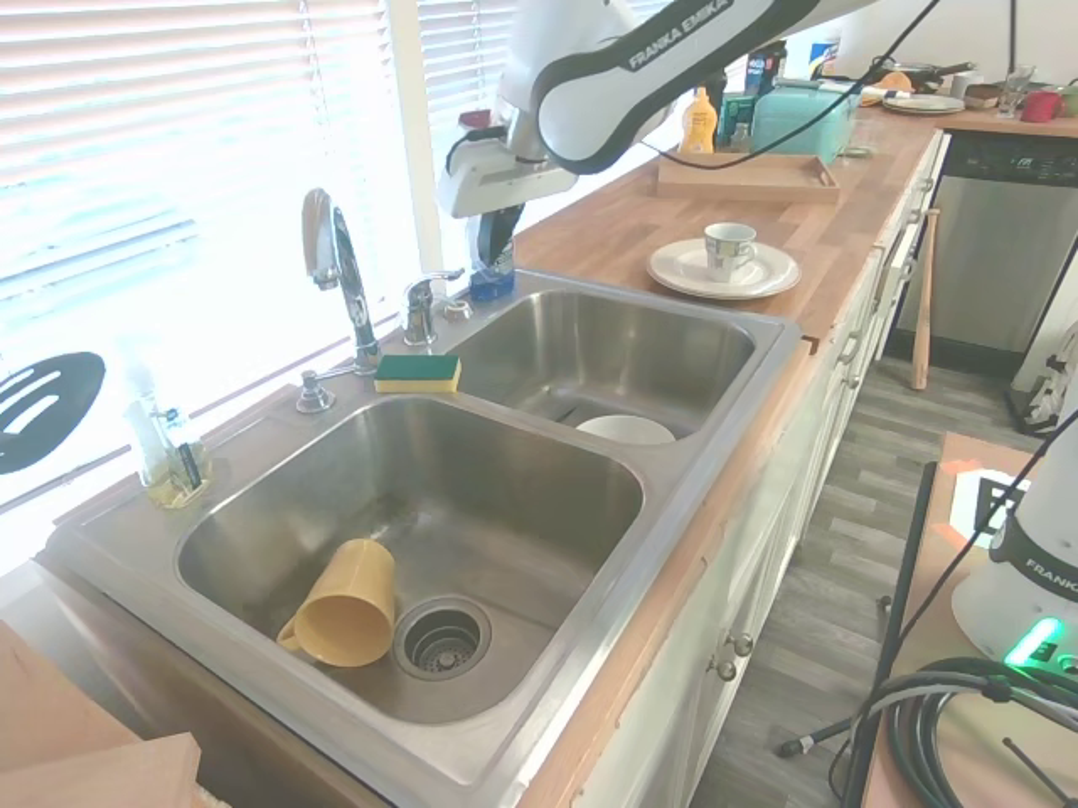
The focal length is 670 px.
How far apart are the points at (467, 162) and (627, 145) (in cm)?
18.7
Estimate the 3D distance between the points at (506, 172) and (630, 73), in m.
0.226
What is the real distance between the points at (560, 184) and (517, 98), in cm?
15.3
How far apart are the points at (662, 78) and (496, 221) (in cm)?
30.6
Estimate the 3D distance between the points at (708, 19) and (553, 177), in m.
0.314
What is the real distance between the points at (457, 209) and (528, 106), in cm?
12.6
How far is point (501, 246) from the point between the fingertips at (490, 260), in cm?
3.2
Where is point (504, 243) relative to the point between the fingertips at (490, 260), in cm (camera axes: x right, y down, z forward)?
1.9, -1.5, -2.6
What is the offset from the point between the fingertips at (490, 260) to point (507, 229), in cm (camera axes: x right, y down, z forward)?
2.4, -2.8, -4.2
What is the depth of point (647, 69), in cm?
52.3
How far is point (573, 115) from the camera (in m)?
0.555
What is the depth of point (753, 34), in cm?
48.8
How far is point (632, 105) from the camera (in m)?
0.542
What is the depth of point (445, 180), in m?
0.702
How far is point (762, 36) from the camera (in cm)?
48.9
